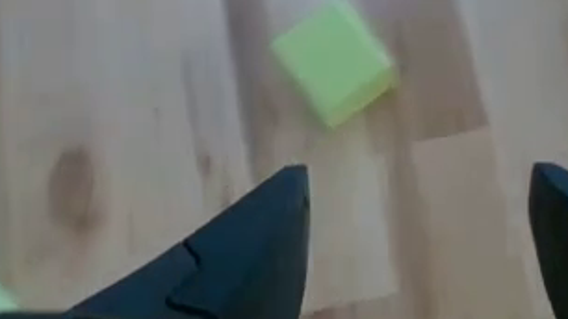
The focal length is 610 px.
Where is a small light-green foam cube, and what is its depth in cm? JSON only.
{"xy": [331, 54], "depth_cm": 19.8}
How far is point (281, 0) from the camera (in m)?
0.235
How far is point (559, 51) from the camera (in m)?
0.227
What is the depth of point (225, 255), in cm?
7.2
